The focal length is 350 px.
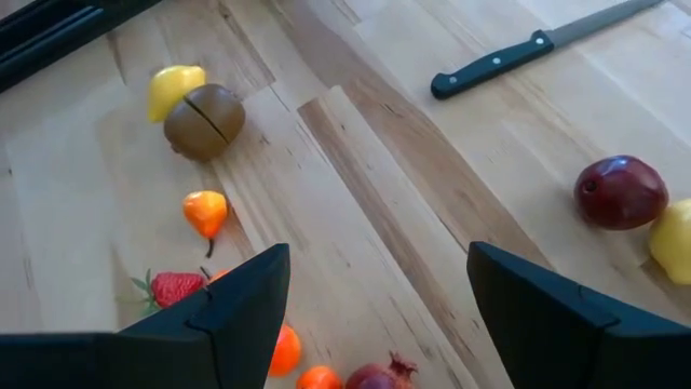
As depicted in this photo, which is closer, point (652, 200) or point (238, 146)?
point (652, 200)

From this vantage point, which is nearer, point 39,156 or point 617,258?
point 617,258

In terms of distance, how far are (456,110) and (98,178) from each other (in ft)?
1.067

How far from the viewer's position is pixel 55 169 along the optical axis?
329 millimetres

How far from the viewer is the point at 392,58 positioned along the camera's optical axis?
0.313 metres

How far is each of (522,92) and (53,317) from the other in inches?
16.65

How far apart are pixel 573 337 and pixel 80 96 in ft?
1.483

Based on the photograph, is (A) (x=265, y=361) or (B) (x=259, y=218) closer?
(A) (x=265, y=361)

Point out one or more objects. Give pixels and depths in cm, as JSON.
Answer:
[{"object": "red apple", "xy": [621, 191], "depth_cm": 21.2}, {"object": "strawberry", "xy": [172, 286], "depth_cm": 24.7}]

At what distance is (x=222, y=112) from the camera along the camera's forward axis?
0.920 feet

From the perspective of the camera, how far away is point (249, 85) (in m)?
0.327

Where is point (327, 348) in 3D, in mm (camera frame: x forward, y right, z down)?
(243, -18, 107)

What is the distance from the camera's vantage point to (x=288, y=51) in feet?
1.096

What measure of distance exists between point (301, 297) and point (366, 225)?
72mm

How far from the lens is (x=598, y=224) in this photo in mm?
227

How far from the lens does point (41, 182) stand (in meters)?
0.326

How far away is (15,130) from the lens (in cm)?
35.2

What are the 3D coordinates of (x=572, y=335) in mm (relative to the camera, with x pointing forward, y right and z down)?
(64, 41, 26)
